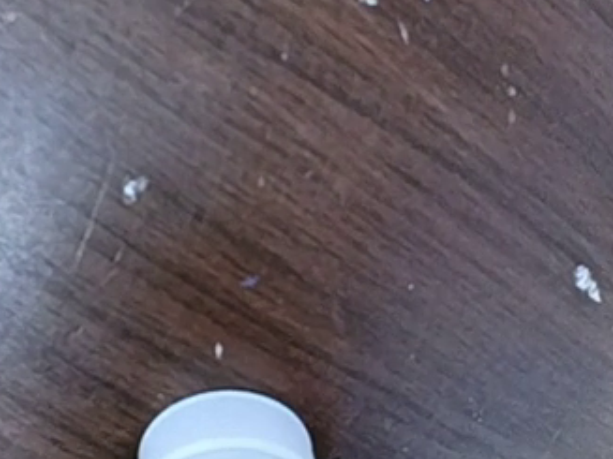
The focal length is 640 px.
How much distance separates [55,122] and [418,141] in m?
0.051

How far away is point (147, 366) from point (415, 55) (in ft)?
0.198

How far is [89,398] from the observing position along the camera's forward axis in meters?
0.094

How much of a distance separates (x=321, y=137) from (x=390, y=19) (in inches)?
0.75

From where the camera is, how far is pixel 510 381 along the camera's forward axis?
0.351ft

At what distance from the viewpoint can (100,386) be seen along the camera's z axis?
0.307 ft

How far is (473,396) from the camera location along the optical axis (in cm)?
10.6

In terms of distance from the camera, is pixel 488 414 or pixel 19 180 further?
pixel 488 414

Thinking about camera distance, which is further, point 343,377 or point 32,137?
point 343,377

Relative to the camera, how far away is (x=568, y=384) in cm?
11.0

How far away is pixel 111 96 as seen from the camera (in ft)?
0.263

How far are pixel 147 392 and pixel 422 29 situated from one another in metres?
0.068

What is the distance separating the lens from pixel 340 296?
9.5 cm

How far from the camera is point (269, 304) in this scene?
94 mm

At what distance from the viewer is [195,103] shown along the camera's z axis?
8.2 cm

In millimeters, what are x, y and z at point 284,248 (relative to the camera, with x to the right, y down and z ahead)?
(-3, 3, 91)

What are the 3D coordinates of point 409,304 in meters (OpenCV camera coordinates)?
(0.016, 0.012, 0.098)

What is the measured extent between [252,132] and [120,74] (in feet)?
0.063

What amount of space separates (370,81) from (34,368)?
66mm

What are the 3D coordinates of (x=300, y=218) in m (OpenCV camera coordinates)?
(-0.001, -0.002, 0.090)
